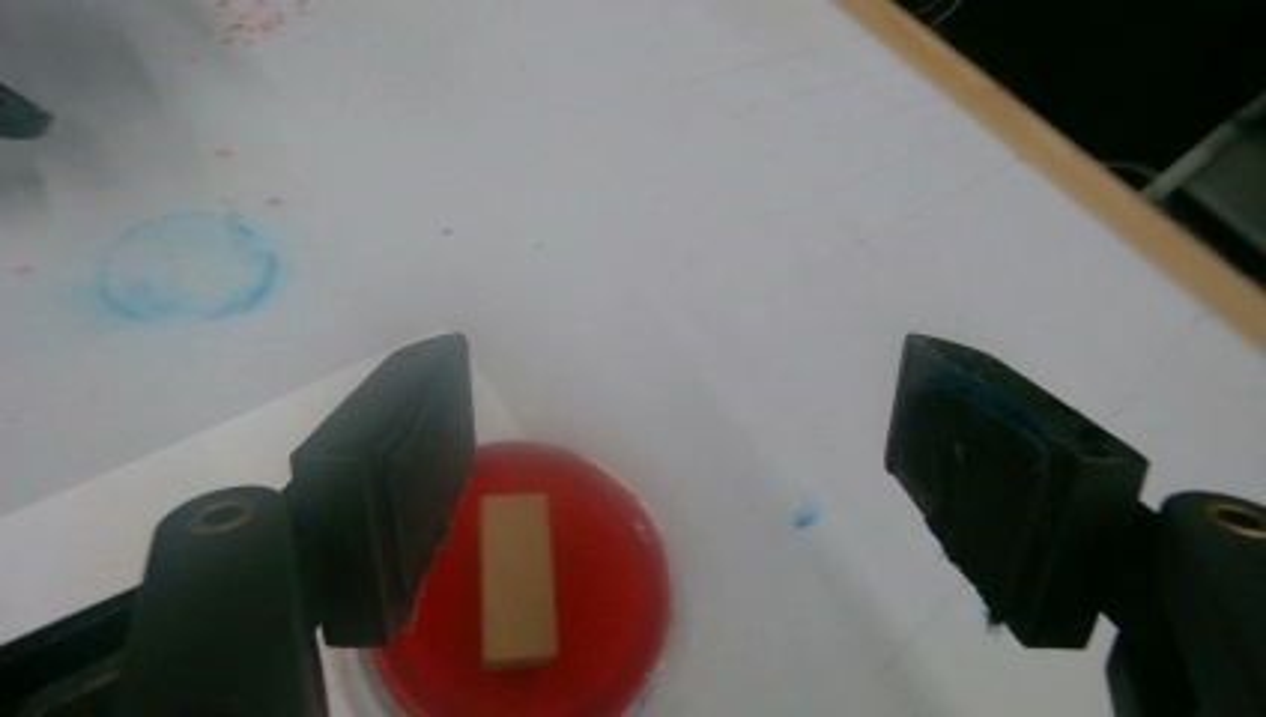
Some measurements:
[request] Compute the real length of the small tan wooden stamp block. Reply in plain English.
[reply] Estimated 36 millimetres.
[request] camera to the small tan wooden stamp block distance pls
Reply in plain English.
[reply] 137 millimetres or so.
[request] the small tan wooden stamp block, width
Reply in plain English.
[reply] About 15 millimetres, judging by the image.
